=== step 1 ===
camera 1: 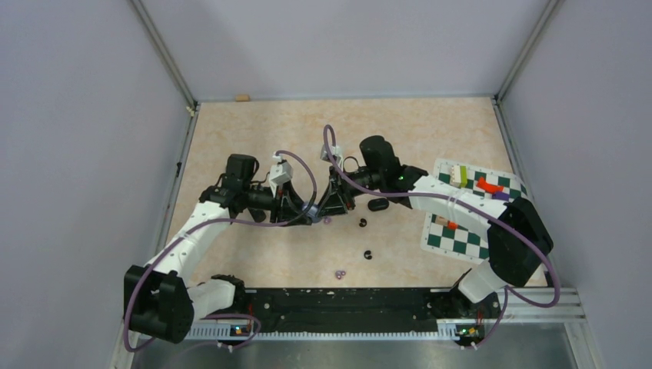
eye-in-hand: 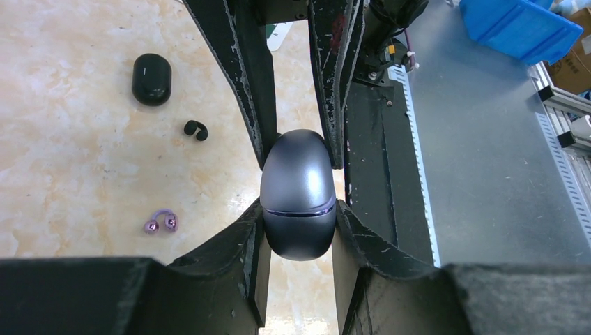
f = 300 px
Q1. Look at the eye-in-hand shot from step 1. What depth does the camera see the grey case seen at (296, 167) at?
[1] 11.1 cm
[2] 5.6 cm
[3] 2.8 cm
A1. 1

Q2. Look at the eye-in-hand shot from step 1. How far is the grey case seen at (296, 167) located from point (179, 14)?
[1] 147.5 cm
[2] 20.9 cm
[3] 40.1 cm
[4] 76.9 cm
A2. 3

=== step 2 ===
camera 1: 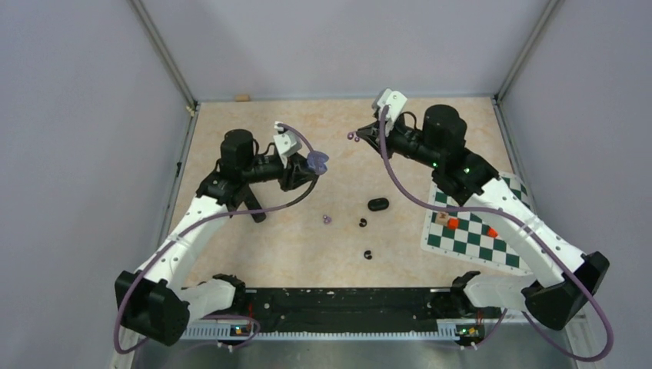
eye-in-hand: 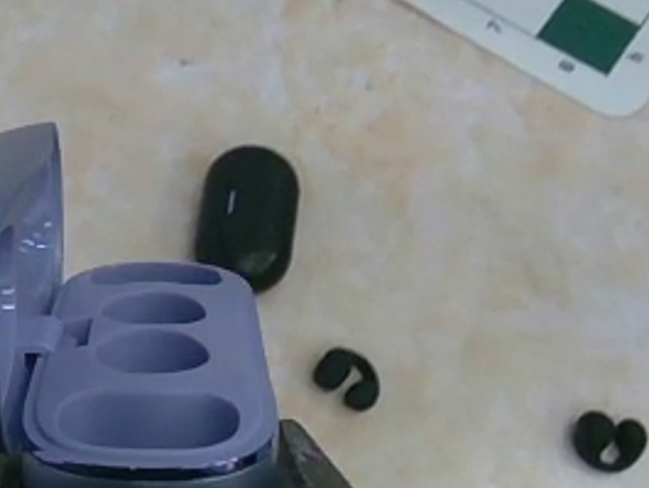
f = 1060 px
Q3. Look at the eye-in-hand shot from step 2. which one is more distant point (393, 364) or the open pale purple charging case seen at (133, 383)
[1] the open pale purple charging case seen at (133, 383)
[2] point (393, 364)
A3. 2

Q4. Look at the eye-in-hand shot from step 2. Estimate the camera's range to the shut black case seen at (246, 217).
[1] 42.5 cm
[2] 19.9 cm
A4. 1

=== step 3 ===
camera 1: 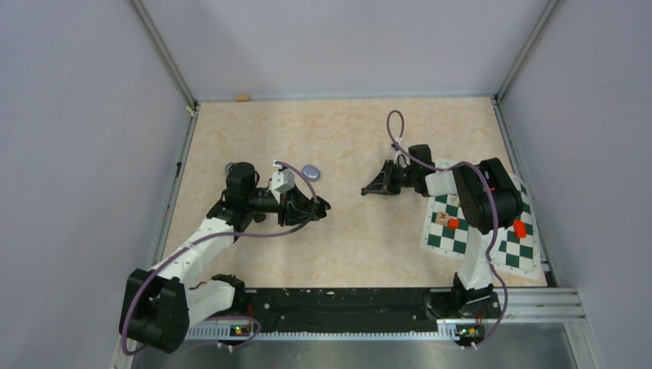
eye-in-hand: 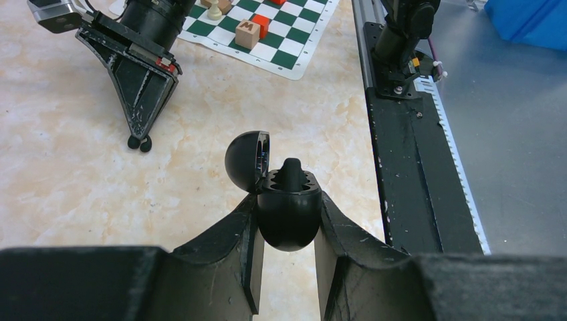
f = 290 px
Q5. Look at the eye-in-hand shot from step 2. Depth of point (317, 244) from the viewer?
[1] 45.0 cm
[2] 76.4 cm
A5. 1

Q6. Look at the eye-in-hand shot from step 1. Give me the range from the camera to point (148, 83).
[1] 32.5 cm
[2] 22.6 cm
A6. 1

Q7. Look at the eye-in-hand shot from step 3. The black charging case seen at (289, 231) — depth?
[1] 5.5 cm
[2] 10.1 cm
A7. 2

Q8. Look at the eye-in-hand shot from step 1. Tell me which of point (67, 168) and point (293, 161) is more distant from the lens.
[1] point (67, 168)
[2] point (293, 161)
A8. 1

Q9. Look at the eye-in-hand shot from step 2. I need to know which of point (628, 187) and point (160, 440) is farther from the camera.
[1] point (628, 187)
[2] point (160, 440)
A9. 1

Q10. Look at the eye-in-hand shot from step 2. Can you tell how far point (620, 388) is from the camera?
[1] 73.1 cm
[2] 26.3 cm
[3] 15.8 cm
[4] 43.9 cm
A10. 4

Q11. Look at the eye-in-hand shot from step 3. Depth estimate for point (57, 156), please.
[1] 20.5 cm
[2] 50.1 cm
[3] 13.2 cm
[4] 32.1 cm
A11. 4

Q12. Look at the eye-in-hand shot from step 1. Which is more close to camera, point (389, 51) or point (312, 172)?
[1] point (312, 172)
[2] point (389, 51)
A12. 1

